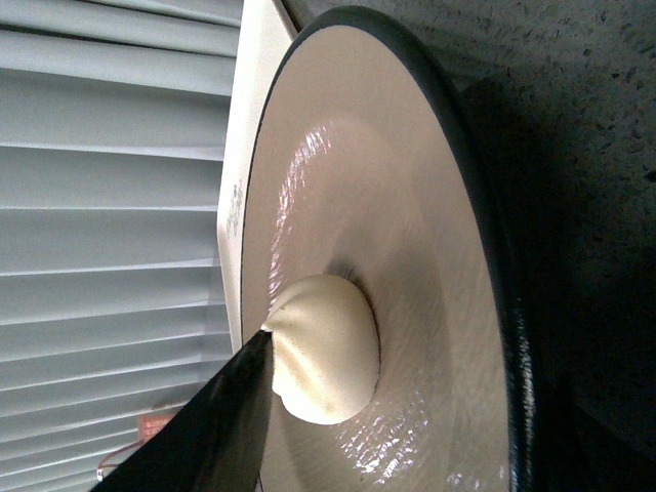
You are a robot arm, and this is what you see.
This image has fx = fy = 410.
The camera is 9.6 centimeters above the work surface.
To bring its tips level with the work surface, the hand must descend 5.1 centimeters.
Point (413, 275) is 2.5 centimeters above the work surface.
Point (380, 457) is 2.8 centimeters above the work surface.
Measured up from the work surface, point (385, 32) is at 4.9 centimeters.
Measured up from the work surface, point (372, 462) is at 2.8 centimeters.
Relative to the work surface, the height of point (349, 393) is 3.8 centimeters.
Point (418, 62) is 4.9 centimeters above the work surface.
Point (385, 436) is 2.7 centimeters above the work surface.
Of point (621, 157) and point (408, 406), point (621, 157) is lower.
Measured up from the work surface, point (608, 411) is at 0.0 centimeters.
